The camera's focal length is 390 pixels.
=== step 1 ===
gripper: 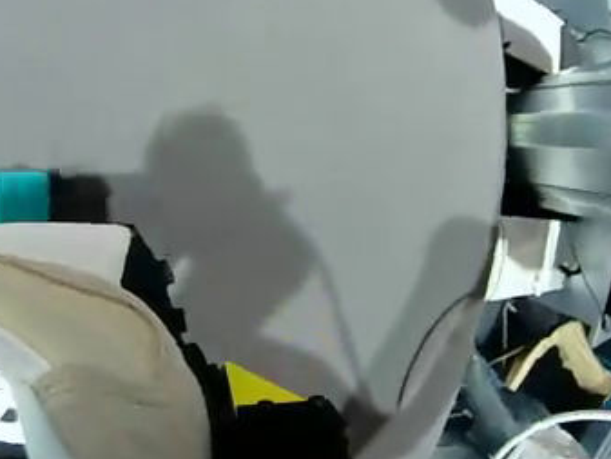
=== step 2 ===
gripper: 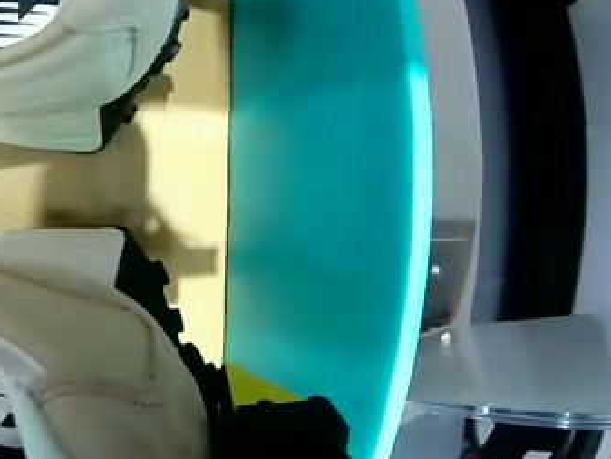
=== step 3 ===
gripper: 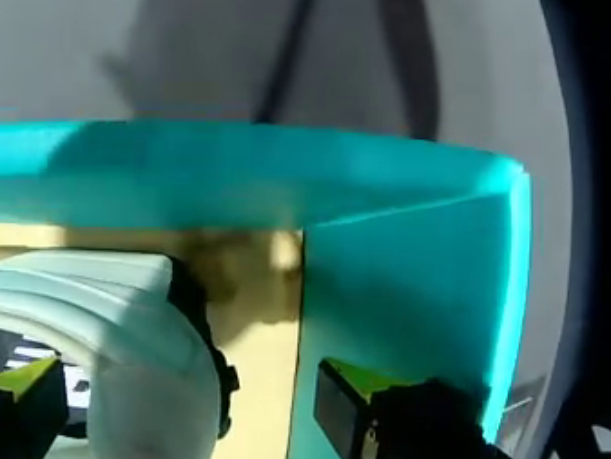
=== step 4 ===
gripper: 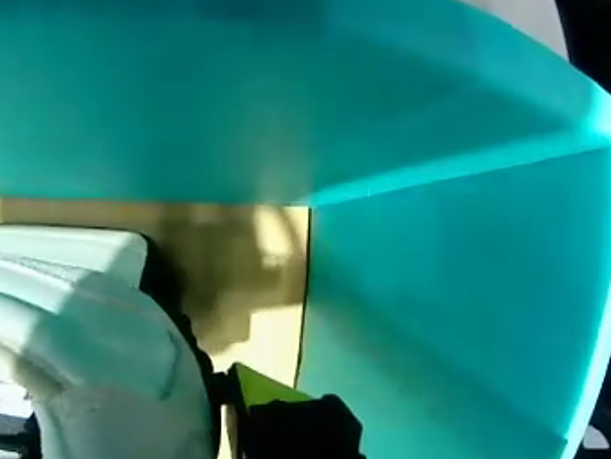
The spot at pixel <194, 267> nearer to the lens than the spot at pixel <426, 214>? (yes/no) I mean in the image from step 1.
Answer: Yes.
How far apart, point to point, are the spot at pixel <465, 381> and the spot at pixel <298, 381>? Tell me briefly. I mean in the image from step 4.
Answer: About 11 cm apart.
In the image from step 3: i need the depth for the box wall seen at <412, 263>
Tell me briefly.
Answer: Its depth is about 11 cm.
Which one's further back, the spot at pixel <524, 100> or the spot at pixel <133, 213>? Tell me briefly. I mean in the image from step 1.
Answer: The spot at pixel <524, 100> lies farther out.
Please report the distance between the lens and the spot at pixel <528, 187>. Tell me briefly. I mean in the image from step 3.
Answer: The depth is 8 cm.
